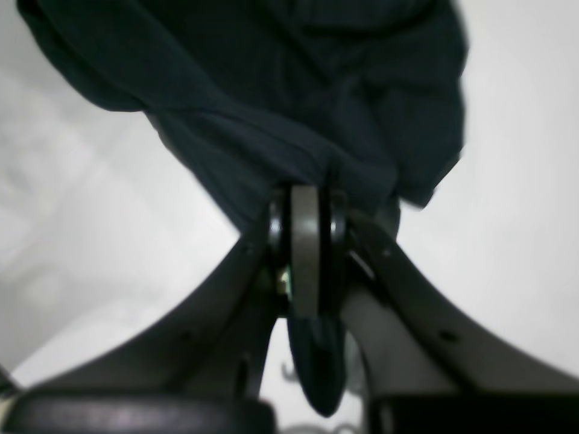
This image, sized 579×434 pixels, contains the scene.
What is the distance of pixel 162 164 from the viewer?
34.5 centimetres

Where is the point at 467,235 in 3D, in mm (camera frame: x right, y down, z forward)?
(175, 18, 311)

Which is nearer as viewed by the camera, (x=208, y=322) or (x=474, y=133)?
(x=208, y=322)

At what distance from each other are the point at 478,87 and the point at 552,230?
6.30 inches

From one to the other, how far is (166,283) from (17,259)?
156 millimetres

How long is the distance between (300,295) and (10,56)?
17.46 inches

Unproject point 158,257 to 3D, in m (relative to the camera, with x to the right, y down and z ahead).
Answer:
(-0.129, 0.041, 0.339)

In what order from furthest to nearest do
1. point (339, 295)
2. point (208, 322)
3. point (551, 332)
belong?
point (551, 332) > point (339, 295) > point (208, 322)

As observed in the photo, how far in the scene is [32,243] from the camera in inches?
13.88

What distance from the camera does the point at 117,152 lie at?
35.0 cm

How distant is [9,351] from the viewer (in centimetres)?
34.9

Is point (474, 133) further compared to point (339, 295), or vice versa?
point (474, 133)

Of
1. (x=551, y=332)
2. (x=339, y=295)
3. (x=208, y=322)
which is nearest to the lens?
(x=208, y=322)

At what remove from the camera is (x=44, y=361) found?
0.345m

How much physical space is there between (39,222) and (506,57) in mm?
505

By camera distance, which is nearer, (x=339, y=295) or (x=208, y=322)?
(x=208, y=322)

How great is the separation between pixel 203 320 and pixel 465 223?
313 millimetres

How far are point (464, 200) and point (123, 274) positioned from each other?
0.346m

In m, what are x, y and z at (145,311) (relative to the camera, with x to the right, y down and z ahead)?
(-0.142, 0.093, 0.338)

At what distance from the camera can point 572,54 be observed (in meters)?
0.316

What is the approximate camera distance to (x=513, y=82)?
31.8cm

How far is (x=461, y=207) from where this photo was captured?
31.3 centimetres

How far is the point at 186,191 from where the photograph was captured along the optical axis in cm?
34.1
